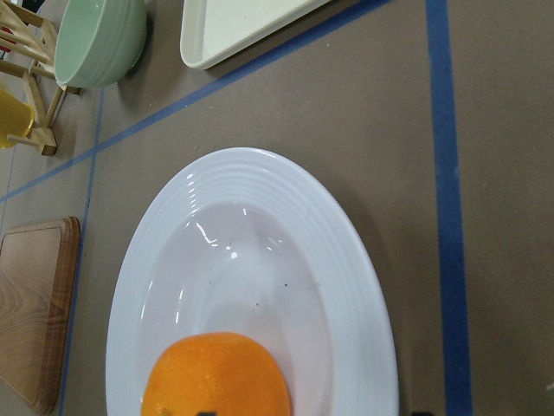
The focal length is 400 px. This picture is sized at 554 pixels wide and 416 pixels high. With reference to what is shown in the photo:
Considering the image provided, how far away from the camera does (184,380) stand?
0.179m

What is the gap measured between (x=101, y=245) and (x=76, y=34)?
0.795ft

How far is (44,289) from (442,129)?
46.1 cm

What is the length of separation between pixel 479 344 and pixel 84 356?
370 mm

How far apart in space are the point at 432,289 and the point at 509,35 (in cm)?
10.9

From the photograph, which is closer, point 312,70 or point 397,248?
point 397,248

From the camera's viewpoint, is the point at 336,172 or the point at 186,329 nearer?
the point at 336,172

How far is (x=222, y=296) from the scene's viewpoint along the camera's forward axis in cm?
25.1

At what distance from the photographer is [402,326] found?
0.568 ft

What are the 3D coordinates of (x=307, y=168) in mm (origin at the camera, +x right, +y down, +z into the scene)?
(17, -22, 228)

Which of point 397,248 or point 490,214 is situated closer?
point 490,214

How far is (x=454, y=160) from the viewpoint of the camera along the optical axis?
0.556 feet

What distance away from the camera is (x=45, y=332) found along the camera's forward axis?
433 mm

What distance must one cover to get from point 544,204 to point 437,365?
0.074 metres

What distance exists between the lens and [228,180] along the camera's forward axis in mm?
223

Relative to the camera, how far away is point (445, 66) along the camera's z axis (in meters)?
0.180

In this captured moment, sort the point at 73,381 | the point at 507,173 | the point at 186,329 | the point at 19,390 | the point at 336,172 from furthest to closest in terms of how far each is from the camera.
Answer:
1. the point at 19,390
2. the point at 73,381
3. the point at 186,329
4. the point at 336,172
5. the point at 507,173

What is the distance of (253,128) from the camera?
0.879 ft

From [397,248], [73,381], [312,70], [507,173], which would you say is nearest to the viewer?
[507,173]

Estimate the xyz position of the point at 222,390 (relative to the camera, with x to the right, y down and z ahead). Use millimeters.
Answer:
(-24, 81, 175)

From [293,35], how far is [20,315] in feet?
1.606

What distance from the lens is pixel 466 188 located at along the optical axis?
16.4 cm

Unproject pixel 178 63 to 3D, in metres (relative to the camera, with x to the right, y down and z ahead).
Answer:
(-0.088, -0.127, 0.356)
